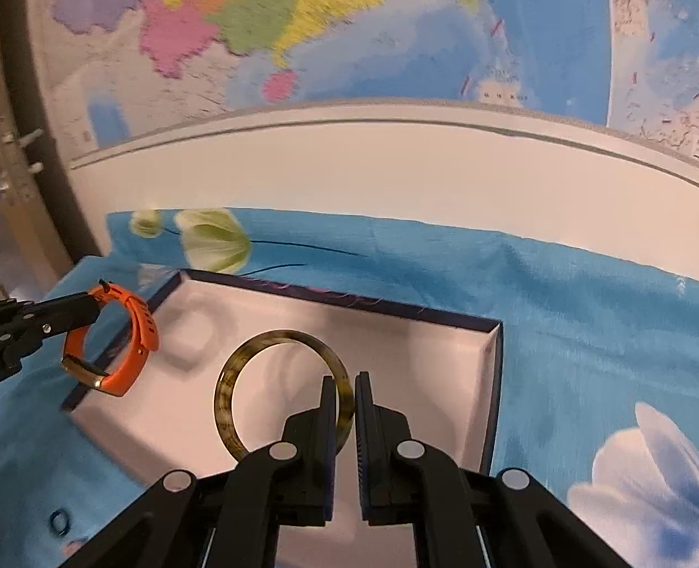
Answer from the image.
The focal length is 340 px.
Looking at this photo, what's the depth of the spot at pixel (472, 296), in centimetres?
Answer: Around 29.2cm
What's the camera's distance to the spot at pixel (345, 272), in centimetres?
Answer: Around 33.0cm
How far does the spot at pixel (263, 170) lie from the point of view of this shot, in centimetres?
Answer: Around 33.2cm
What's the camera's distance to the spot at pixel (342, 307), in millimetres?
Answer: Around 265mm
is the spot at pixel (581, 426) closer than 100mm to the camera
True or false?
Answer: False
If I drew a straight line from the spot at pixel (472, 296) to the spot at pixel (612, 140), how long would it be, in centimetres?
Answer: Around 19.0cm
